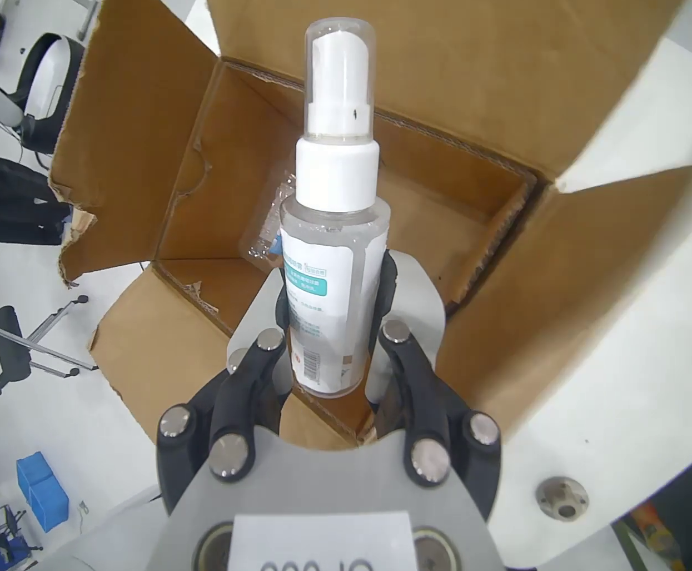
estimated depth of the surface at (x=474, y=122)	16.0cm
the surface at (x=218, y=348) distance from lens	25.2cm
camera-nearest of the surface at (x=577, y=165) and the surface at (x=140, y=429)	the surface at (x=577, y=165)
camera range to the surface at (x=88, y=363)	162.4cm
